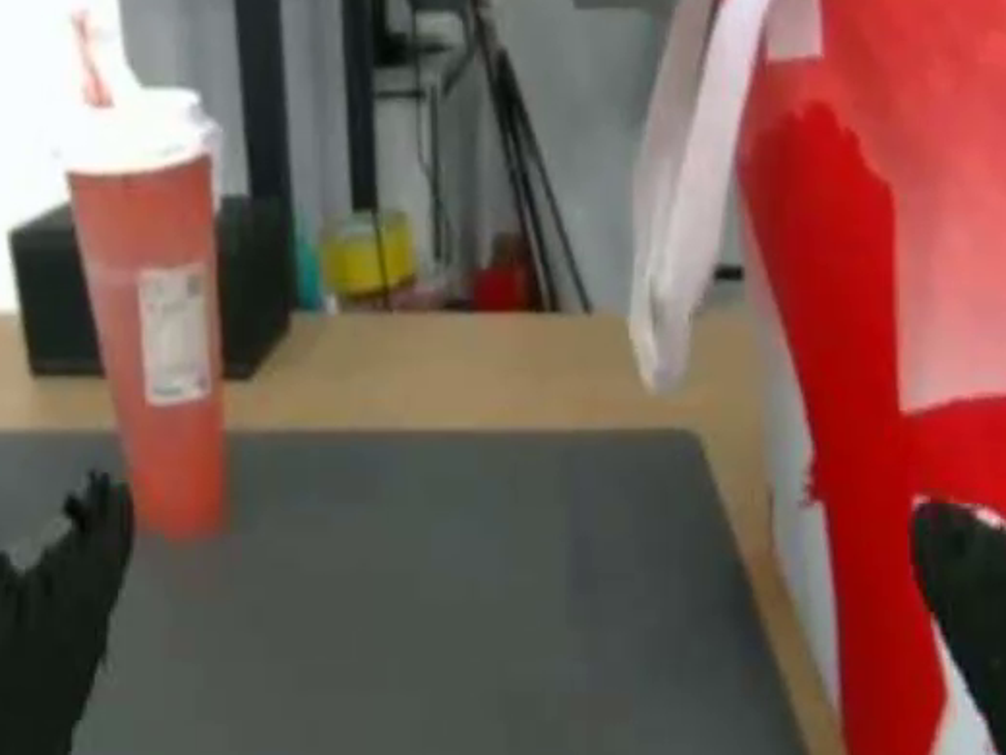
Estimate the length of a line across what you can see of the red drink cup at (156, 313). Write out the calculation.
Actual size: about 6.7 cm
Edges: (93, 315), (217, 312)
Size in pixels = sqrt((217 - 93)^2 + (315 - 312)^2) = 124 px
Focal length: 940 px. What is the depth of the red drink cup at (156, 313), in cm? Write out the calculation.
Distance = focal length * actual size / size in pixels = 940 * 6.7 / 124 = 50.8 cm
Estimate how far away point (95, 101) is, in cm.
51.3
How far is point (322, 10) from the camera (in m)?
1.438
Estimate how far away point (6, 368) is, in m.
0.824
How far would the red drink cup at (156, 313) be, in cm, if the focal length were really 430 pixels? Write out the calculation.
Distance = focal length * actual size / size in pixels = 430 * 6.7 / 124 = 23.2 cm
